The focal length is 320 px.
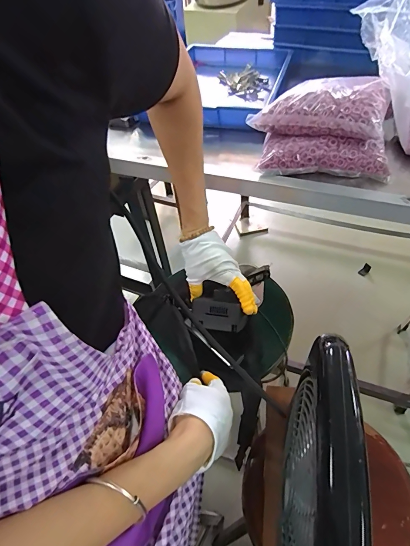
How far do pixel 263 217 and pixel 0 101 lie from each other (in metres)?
1.618

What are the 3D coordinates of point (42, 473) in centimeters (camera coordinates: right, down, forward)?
(-12.5, 15.6, 25.8)

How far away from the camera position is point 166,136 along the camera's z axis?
1.393ft

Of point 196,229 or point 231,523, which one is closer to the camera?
point 196,229

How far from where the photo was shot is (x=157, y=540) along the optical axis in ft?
0.941

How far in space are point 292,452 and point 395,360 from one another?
0.951 meters

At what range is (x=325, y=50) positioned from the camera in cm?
85.8

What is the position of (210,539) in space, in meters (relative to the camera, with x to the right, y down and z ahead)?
(0.017, 0.689, 0.815)

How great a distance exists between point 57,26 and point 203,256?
368 mm

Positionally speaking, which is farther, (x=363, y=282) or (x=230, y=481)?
(x=363, y=282)

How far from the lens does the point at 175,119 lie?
403mm

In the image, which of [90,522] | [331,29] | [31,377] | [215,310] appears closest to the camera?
[31,377]

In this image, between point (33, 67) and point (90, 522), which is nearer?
point (33, 67)

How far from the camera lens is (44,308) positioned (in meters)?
0.157

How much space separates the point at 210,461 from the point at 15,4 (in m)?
0.369

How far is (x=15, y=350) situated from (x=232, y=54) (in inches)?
40.59

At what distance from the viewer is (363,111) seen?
456 mm

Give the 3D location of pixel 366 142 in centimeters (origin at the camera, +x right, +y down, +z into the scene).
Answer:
(24.7, -19.7, 48.2)

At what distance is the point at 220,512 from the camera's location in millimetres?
842

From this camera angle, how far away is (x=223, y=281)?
0.484 metres

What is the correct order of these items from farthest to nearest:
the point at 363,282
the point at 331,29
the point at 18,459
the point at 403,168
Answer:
the point at 363,282
the point at 331,29
the point at 403,168
the point at 18,459

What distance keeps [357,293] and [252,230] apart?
584 millimetres

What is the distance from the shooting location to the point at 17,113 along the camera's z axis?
142mm
